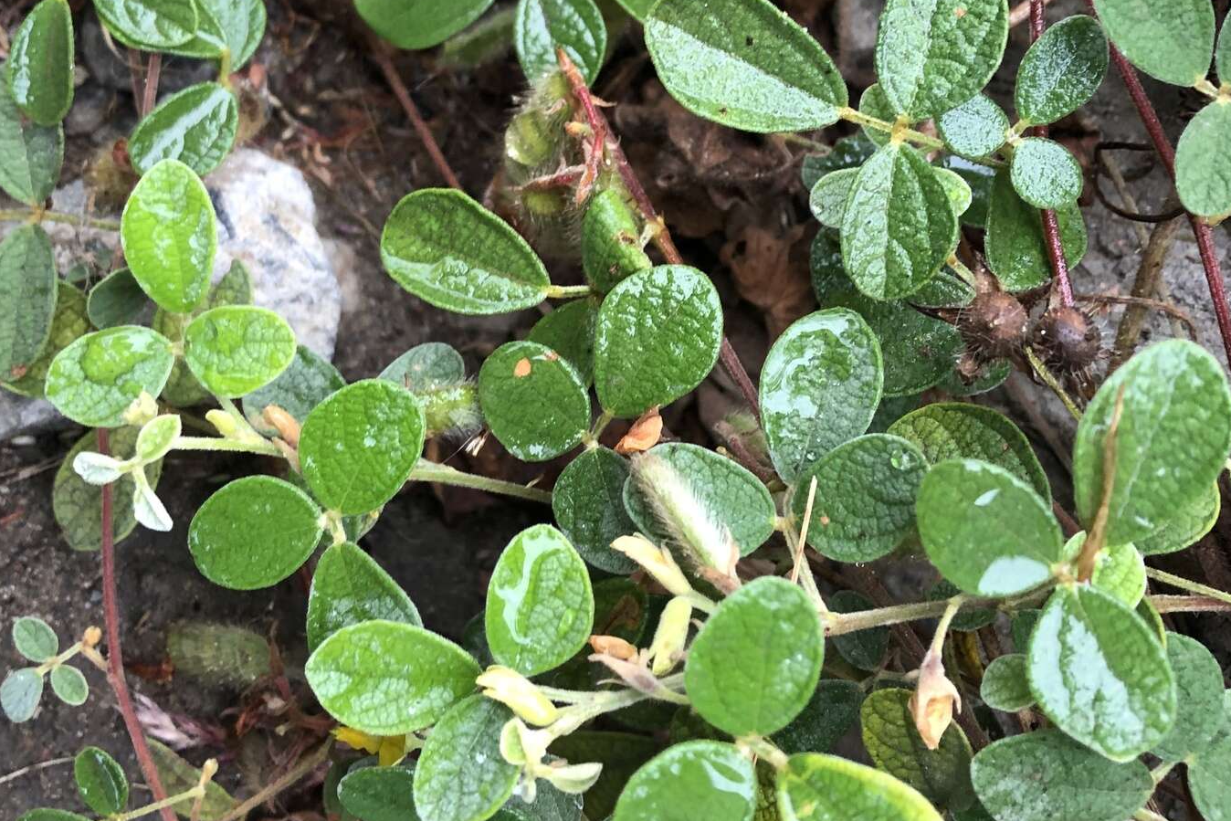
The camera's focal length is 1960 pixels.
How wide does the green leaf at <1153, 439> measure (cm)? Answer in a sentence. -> Side to side, the width of the green leaf at <1153, 439> is about 1.3 cm.
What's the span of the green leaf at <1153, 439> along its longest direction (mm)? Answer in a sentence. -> The true length of the green leaf at <1153, 439>, not its pixel size, is 19 mm.
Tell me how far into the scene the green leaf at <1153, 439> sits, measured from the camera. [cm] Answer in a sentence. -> The camera is separated from the green leaf at <1153, 439> by 17.1 cm.
